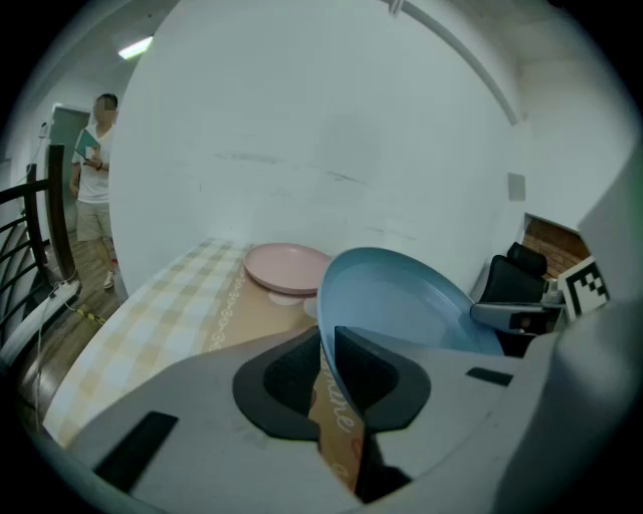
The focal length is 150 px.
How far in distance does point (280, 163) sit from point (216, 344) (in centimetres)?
48.6

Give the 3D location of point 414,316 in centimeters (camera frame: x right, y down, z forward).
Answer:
(11.9, 8.2, 17.6)

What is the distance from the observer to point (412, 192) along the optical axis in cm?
54.5

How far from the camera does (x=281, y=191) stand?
45.7 cm

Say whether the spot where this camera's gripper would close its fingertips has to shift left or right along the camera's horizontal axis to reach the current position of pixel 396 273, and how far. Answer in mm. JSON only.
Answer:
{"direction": "right", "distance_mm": 97}

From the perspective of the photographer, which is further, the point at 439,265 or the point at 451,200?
the point at 439,265

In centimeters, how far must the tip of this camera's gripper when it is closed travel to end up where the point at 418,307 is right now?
14.7

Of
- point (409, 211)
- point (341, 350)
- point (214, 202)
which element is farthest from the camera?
point (409, 211)

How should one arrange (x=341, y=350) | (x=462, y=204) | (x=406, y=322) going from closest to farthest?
(x=341, y=350) → (x=406, y=322) → (x=462, y=204)

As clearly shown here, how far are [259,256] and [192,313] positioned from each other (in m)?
0.236

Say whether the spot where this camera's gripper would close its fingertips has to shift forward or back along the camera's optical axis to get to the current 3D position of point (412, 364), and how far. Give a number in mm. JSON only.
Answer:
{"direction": "back", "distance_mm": 55}

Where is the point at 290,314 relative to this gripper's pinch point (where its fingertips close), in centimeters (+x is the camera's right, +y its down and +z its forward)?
(-7.0, 5.6, 15.3)

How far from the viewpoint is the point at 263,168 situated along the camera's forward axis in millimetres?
417

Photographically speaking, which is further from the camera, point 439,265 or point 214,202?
point 439,265

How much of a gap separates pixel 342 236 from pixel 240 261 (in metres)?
0.354

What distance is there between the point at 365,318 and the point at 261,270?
0.977 ft

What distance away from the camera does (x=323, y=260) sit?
47.1cm

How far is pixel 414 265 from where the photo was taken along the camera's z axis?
21.6cm

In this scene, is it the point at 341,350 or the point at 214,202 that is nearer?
the point at 341,350

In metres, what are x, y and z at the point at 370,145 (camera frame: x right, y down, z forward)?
(0.158, -0.383, 0.445)

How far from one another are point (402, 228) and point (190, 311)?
2.354ft

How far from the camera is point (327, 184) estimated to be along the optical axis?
0.476 metres

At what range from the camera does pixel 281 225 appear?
19.66 inches

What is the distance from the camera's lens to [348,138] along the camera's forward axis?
424mm

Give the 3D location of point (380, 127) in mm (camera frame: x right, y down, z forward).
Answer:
(196, -450, 423)

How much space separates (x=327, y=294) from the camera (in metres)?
0.150

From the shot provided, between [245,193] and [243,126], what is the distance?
0.214 meters
